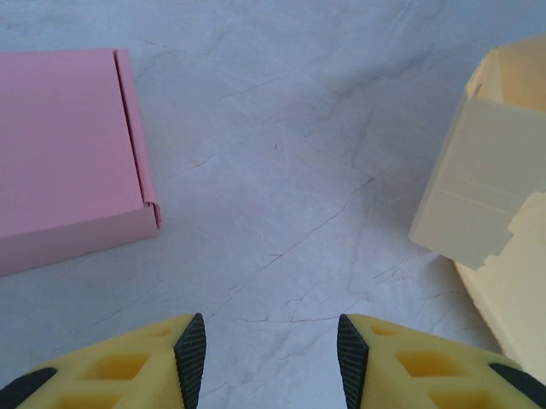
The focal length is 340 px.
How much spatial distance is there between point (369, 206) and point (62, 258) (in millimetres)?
195

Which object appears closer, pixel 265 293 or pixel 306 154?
pixel 265 293

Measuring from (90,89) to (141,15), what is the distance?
0.431 feet

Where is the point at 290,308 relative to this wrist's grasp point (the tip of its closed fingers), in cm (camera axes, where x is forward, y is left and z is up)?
(10.4, -1.2, -2.6)

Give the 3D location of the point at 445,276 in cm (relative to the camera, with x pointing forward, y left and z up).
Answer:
(23.0, -12.3, -4.9)

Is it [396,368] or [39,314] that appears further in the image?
[39,314]

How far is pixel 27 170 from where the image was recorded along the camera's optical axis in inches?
6.01

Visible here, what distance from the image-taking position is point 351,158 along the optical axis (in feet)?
0.839

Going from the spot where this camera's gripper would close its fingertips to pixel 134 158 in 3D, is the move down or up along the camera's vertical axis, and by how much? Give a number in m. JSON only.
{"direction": "up", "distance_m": 0.059}

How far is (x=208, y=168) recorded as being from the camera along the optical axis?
0.736ft

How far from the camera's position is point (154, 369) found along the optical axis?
6.2 cm

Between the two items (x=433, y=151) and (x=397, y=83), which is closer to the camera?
(x=433, y=151)

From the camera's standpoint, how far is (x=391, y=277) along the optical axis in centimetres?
22.1

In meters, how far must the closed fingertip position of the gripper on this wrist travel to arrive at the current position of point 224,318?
0.101

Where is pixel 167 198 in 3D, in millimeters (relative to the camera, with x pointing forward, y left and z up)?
(209, 63, 5)

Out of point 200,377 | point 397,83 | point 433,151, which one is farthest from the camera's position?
point 397,83

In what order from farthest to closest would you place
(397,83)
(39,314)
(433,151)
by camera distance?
(397,83), (433,151), (39,314)

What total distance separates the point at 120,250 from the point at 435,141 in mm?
259

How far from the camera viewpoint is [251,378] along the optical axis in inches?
6.96

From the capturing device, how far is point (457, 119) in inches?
5.65

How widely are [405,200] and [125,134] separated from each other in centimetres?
19.6

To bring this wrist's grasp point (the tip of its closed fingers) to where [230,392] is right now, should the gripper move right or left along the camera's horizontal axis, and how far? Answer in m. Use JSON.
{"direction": "left", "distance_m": 0.020}

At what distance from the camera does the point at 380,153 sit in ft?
0.866

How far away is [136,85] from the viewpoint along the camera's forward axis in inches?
9.42

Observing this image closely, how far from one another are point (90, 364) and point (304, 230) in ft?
0.550

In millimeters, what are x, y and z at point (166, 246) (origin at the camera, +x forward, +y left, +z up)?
(196, 59, -24)

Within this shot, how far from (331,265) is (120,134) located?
0.145 m
